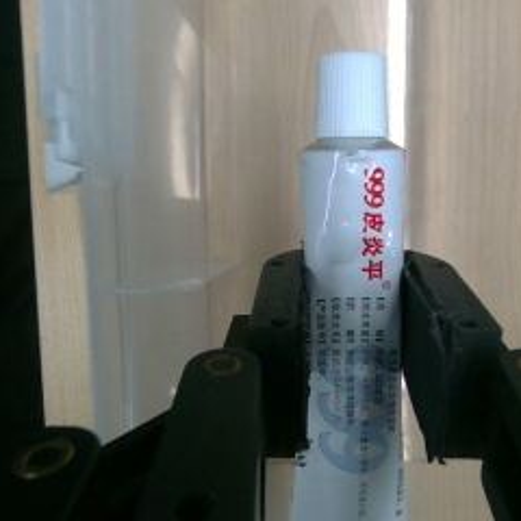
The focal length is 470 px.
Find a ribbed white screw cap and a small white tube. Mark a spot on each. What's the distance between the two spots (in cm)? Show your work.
Ribbed white screw cap: at (352, 96), depth ≈ 9.3 cm
Small white tube: at (352, 250), depth ≈ 9.3 cm
Offset in the image plane ≈ 3.1 cm
Depth offset = 9.3 - 9.3 = 0.0 cm
Total distance = sqrt(offset in the image plane^2 + depth offset^2) = sqrt(3.1^2 + 0.0^2) = 3.1 cm
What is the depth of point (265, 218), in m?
0.205
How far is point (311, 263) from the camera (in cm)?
9.6
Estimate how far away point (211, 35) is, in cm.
19.8
